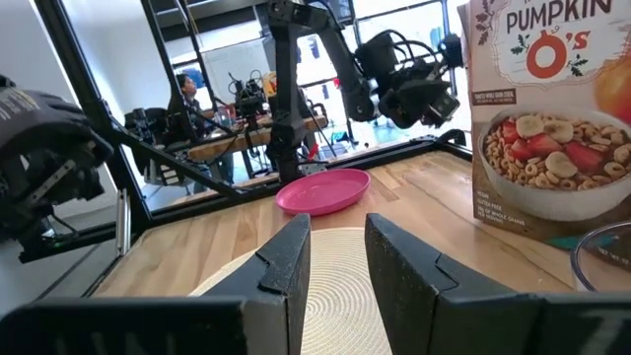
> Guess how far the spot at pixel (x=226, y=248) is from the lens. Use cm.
55.6
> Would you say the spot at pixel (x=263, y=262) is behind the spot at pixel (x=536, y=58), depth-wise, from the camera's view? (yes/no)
No.
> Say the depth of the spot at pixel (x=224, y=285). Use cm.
6.1
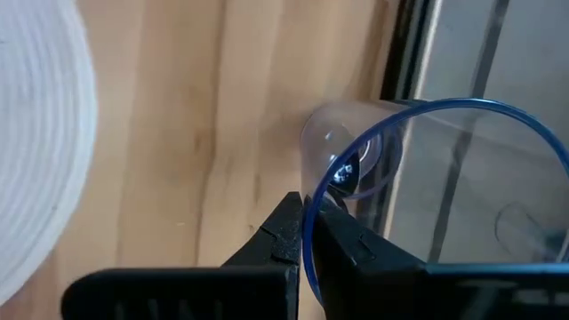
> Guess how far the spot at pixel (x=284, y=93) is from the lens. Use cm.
21.8
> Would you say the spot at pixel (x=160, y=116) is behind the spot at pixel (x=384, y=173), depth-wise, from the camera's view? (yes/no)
No.
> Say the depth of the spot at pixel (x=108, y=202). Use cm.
19.1
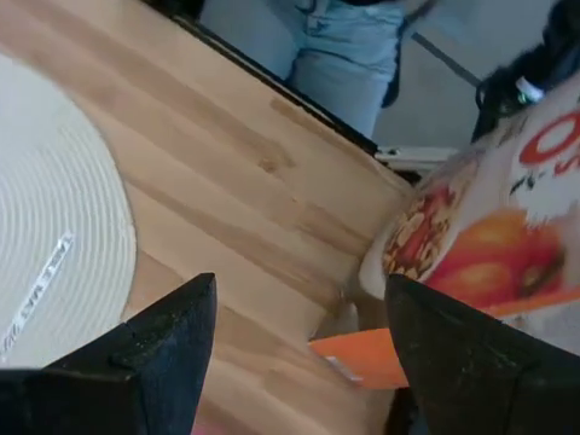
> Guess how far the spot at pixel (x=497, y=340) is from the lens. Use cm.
6.9
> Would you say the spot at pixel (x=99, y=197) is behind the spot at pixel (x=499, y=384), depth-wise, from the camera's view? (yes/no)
Yes.
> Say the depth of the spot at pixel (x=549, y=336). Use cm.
14.5
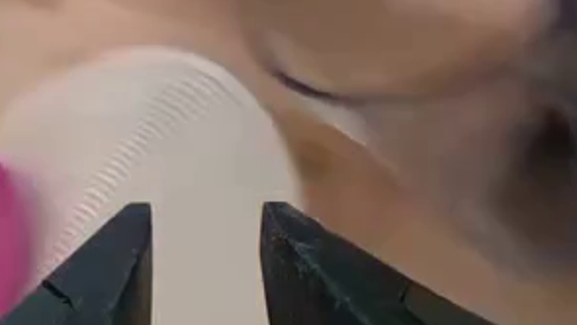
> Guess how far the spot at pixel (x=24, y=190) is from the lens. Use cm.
43.6
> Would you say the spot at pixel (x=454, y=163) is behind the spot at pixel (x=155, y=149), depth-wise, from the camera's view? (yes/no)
No.
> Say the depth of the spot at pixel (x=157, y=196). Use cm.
37.2
